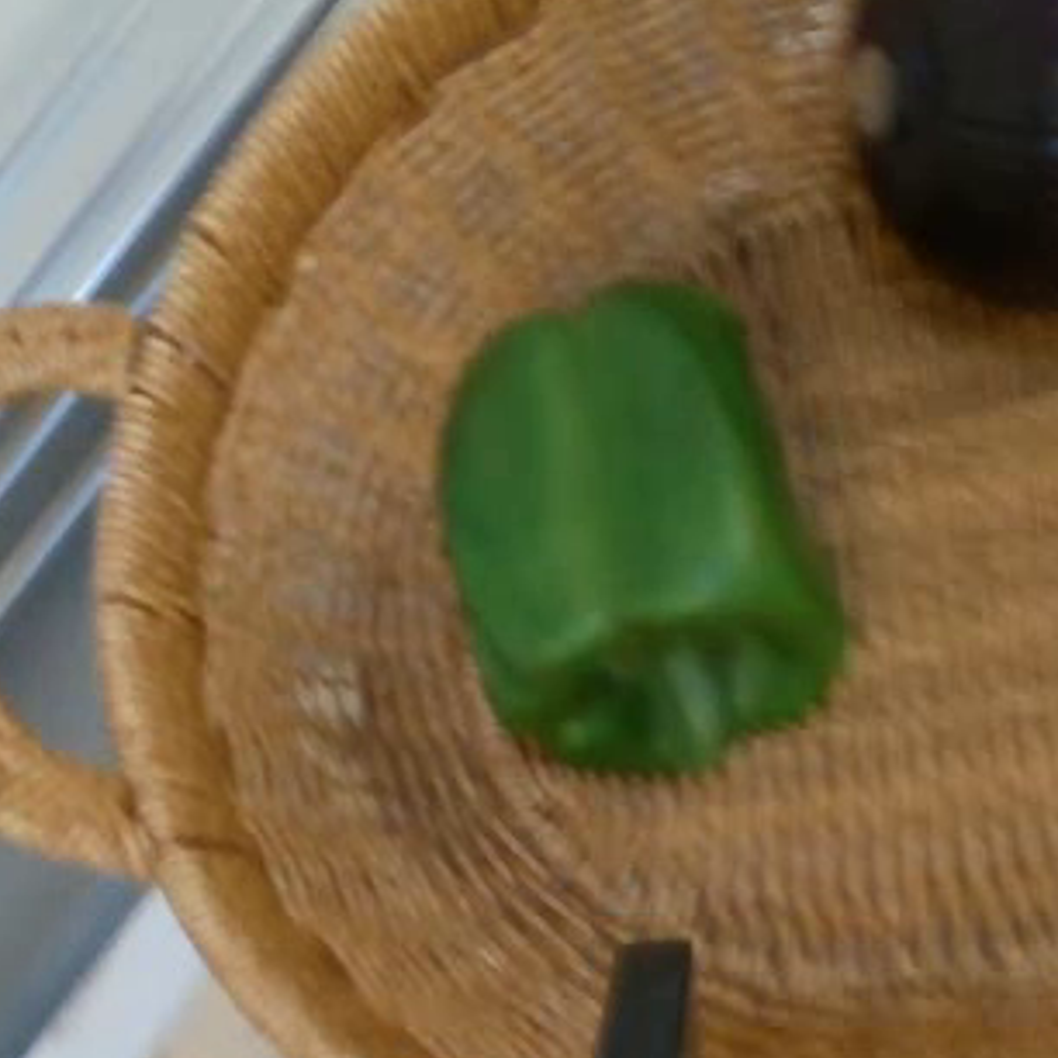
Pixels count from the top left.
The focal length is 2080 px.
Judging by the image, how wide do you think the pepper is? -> about 2.4 inches
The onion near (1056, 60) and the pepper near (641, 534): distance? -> about 4.1 inches
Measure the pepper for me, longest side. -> about 3.5 inches
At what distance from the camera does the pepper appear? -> about 13.9 inches
